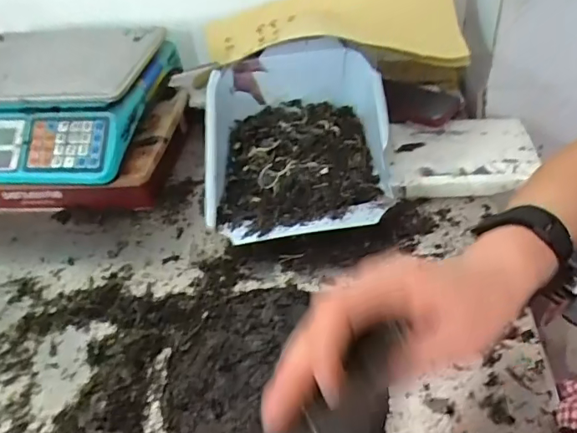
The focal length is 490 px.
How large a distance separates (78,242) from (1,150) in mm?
159

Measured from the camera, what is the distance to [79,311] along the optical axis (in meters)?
0.592

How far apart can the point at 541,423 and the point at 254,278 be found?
1.105ft

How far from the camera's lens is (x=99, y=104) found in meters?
0.655

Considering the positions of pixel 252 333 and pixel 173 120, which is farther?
pixel 173 120

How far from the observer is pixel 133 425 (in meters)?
0.477

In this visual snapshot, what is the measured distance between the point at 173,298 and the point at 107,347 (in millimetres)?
90

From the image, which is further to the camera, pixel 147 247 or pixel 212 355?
pixel 147 247

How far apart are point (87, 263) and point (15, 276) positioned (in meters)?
0.097

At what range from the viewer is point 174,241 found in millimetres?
670

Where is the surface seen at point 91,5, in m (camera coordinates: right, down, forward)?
(-0.350, -0.375, 0.870)

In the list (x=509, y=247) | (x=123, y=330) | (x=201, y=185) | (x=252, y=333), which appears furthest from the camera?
(x=201, y=185)

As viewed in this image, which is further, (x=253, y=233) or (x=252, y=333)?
(x=253, y=233)

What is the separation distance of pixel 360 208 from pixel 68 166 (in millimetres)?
389

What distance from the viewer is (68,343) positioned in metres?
0.562

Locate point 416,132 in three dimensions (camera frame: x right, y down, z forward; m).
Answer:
(0.191, -0.126, 0.731)

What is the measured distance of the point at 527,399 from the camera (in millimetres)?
455

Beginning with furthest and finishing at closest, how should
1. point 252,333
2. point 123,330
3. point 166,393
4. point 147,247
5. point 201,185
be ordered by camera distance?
point 201,185 > point 147,247 > point 123,330 > point 252,333 > point 166,393

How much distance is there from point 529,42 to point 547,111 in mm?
112

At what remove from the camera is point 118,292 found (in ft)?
2.016

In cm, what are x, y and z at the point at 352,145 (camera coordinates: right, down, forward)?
(9.0, -10.0, 69.1)

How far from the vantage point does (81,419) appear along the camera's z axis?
0.488m

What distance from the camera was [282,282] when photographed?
60.4 centimetres
